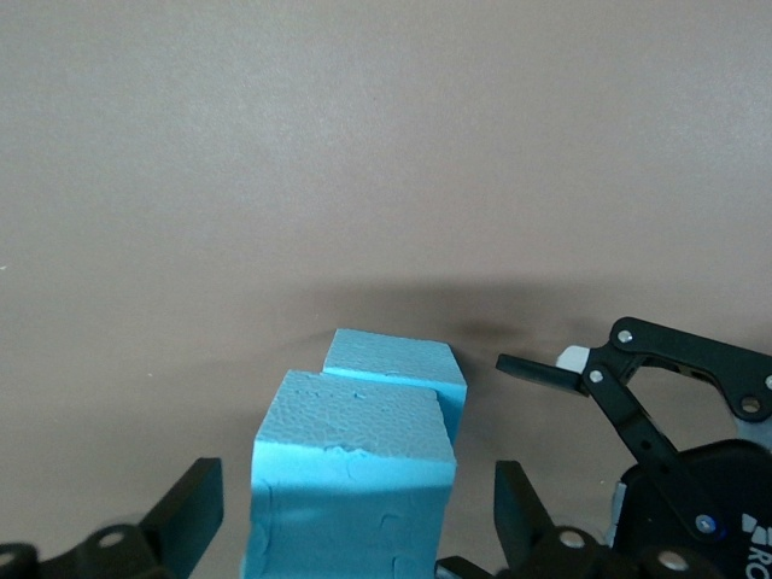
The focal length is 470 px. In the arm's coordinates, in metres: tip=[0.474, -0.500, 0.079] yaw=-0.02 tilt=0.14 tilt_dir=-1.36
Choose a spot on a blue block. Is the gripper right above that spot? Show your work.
Blue block: pixel (360, 355)
Where the gripper would land: (360, 471)
Error right in the image ≈ -0.001 m
Error up in the image ≈ 0.027 m
Image right, in the arm's axes = (cos(yaw), sin(yaw)) = (cos(-0.02), sin(-0.02)) = (1.000, -0.020)
Image up, in the arm's axes = (-sin(yaw), cos(yaw)) = (0.020, 1.000)
Move = error right × image right + error up × image up = -0.001 × (1.000, -0.020) + 0.027 × (0.020, 1.000) = (0.000, 0.027) m
Goal = tip + move = (0.474, -0.500) + (0.000, 0.027) = (0.474, -0.473) m
Distance to move = √(0.000² + 0.027²) = 0.027 m
Lined up (within 0.02 m)? 0.027 ≥ 0.02, so no
